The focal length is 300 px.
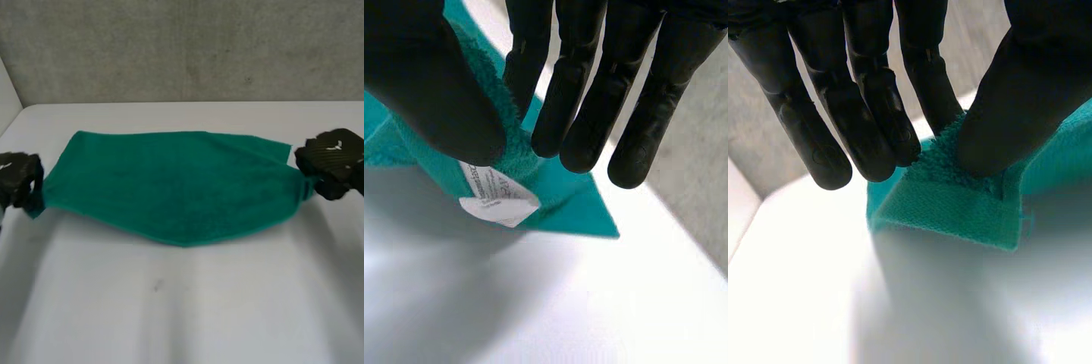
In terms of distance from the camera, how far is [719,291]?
530 mm

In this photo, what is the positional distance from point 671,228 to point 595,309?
1.027ft

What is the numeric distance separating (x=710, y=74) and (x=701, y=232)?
301 mm

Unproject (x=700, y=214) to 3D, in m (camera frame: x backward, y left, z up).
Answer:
(-0.597, -0.304, -0.063)

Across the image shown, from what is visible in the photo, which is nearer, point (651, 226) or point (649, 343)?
point (649, 343)

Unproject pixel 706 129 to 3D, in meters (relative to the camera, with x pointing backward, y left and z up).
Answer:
(-0.573, -0.304, 0.099)

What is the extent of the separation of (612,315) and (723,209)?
1.224 ft

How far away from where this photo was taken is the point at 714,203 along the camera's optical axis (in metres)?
0.580

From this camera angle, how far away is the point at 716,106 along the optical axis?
1.831 ft

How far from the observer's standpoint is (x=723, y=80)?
0.547m

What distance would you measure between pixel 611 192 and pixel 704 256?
0.242 m

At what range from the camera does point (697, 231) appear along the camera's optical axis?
60.3 cm

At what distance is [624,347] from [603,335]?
27 millimetres

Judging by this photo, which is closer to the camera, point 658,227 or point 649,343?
point 649,343

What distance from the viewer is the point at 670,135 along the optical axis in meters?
0.611

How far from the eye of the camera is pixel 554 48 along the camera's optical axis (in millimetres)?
739

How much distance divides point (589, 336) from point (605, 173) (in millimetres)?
305

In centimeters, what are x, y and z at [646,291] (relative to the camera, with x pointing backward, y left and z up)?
(-38.9, -12.9, -14.0)

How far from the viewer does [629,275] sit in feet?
1.270

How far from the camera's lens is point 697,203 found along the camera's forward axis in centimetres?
59.7

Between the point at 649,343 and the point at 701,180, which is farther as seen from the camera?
the point at 701,180
